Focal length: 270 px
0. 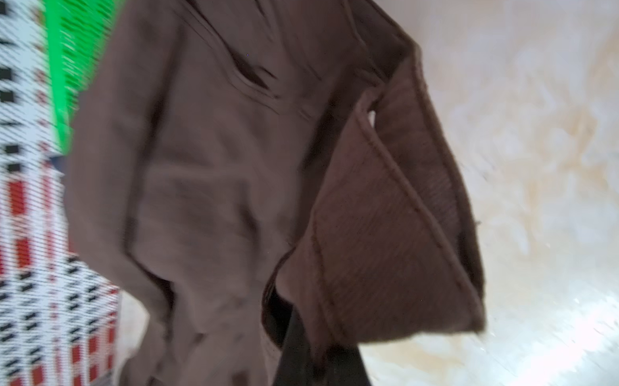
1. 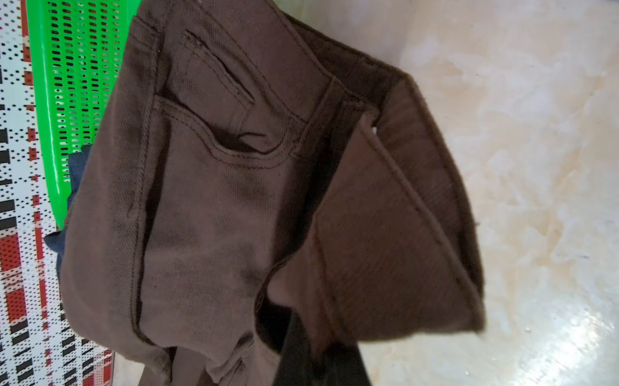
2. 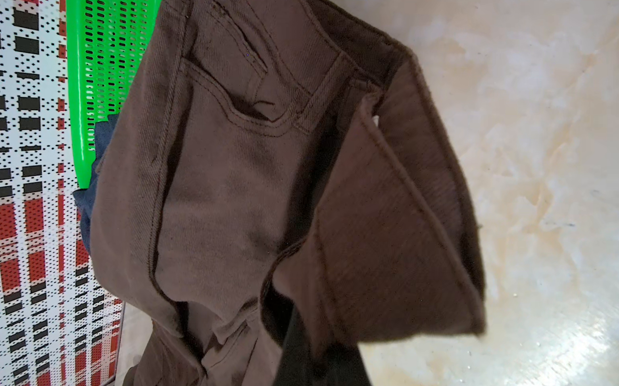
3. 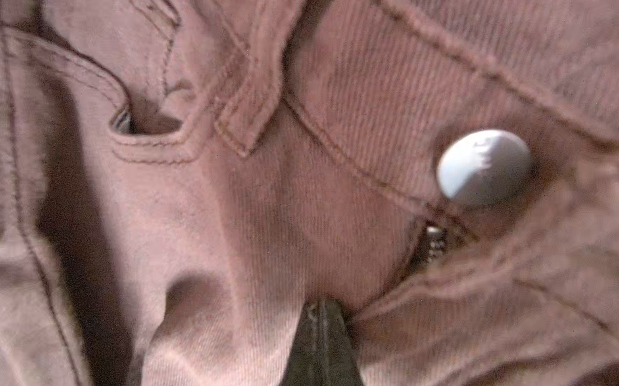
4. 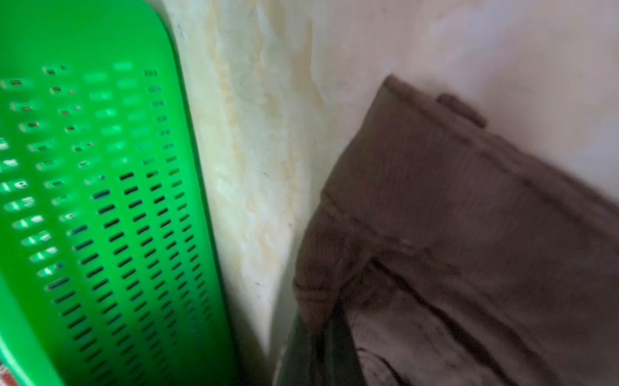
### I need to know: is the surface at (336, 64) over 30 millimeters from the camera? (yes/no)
yes

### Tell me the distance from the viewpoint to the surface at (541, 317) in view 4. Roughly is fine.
66 millimeters

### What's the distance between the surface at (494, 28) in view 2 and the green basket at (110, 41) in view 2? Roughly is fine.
474 millimeters

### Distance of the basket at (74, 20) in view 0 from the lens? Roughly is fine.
345 millimeters

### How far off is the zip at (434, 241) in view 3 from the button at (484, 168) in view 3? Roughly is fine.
25 millimeters

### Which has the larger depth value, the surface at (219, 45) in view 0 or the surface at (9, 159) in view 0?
the surface at (9, 159) in view 0

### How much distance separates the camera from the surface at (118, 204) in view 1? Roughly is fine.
178 millimeters

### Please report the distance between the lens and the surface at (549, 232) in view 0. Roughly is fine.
154 millimeters

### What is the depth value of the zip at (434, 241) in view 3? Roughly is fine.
83 millimeters

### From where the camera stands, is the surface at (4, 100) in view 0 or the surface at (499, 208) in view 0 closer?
the surface at (499, 208) in view 0

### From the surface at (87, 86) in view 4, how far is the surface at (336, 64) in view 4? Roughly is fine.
107 millimeters

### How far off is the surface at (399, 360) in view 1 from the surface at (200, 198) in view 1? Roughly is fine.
197 millimeters

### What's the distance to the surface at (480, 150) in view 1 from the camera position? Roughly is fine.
165 millimeters

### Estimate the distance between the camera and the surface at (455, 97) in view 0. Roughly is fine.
169 millimeters

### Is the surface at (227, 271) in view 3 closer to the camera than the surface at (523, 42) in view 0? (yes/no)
yes

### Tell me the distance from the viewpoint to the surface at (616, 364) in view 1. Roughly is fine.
150 millimeters

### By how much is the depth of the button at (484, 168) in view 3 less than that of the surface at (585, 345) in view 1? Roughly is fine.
86 millimeters

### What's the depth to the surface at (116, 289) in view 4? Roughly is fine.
140 millimeters

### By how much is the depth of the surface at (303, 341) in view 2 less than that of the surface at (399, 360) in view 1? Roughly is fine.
147 millimeters

